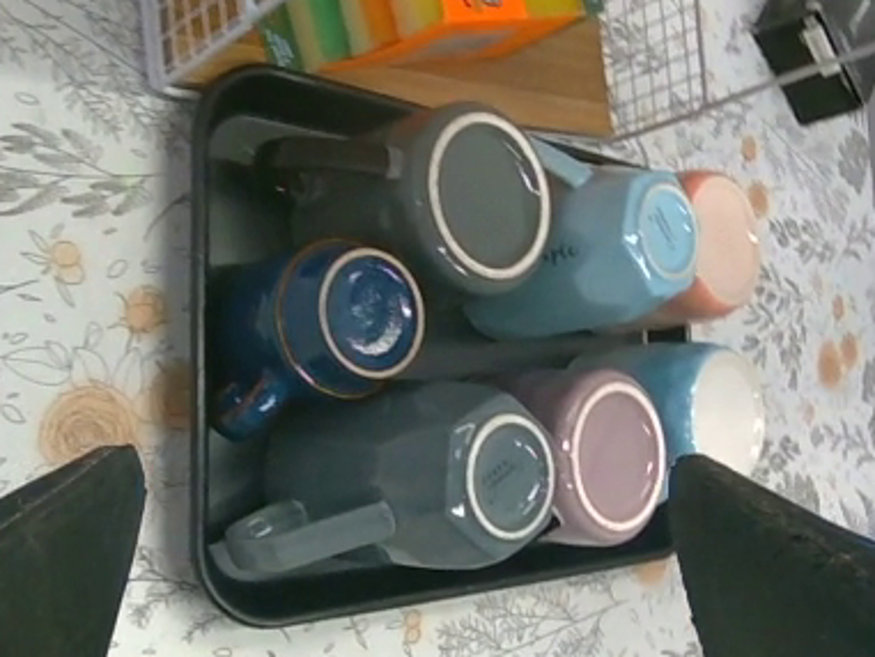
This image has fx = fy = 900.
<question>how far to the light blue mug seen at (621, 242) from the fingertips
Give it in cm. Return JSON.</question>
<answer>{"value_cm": 28.0}</answer>
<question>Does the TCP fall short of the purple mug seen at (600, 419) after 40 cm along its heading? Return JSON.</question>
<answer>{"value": false}</answer>
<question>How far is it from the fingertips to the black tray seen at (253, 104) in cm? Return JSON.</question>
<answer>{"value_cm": 29.3}</answer>
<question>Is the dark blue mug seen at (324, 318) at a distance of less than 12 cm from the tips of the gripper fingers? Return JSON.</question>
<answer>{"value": false}</answer>
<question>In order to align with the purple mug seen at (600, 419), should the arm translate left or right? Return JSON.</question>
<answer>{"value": "right"}</answer>
